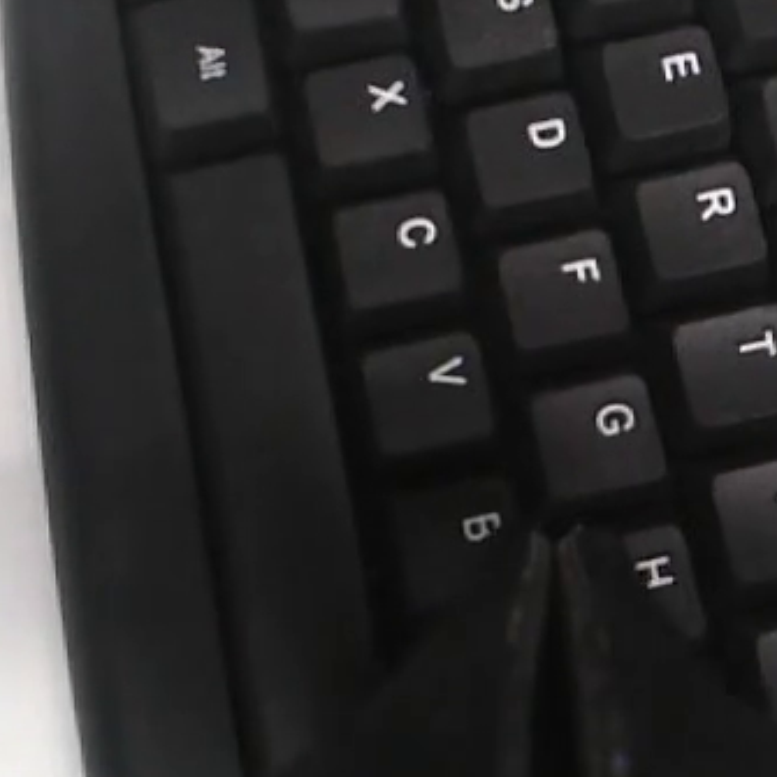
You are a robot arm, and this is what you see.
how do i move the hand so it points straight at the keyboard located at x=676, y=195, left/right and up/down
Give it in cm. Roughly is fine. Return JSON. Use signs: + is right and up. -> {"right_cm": 2, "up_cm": 4}
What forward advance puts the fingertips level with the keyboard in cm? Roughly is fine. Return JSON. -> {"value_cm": 4}
